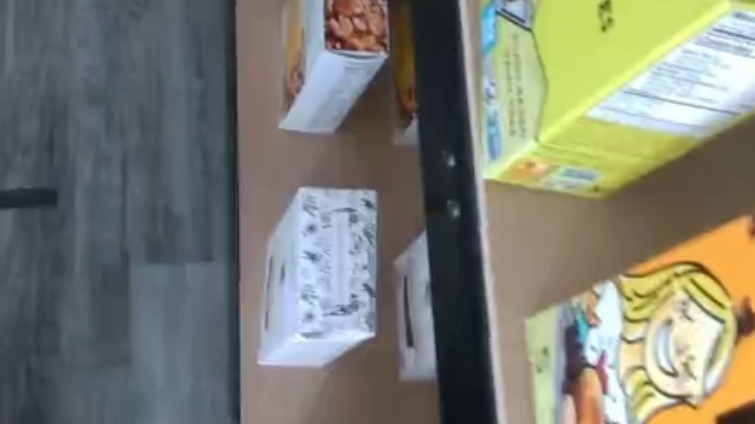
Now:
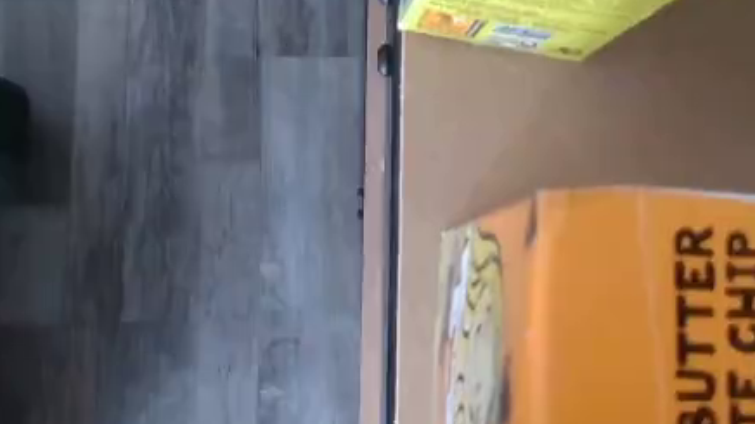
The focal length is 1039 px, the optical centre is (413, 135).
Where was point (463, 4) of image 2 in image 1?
[551, 152]
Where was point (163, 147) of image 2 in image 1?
[30, 359]
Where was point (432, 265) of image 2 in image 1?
[522, 344]
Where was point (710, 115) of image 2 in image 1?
[685, 235]
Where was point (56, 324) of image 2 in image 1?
out of view
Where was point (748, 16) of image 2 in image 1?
[698, 169]
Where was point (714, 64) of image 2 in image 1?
[682, 201]
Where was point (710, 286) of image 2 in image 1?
out of view
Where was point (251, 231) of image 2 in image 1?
out of view
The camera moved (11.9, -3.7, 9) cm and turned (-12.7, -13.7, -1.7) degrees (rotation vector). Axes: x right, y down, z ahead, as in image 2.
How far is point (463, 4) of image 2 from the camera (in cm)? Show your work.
Same point in image 1: (551, 152)
Lens distortion: small
Corrected for the turn = (551, 152) rotated by (12.7, 13.7, 1.7) degrees = (827, -81)
Disparity in x = 827 - 463 = 364 px
Pixels from centre = 827 - 413 = 414 px
Depth = (focal length * move right - pixels from centre * move ahead) / disparity = (1039 * 11.9 - 414 * 9) / 364 = (12364.1 - 3726) / 364 = 8638.1 / 364 = 23.7 cm
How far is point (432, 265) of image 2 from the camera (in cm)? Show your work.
Same point in image 1: (522, 344)
Lens distortion: small
Corrected for the turn = (522, 344) rotated by (12.7, 13.7, 1.7) degrees = (778, 122)
Disparity in x = 778 - 432 = 346 px
Pixels from centre = 778 - 413 = 365 px
Depth = (focal length * move right - pixels from centre * move ahead) / disparity = (1039 * 11.9 - 365 * 9) / 346 = (12364.1 - 3285) / 346 = 9079.1 / 346 = 26.2 cm
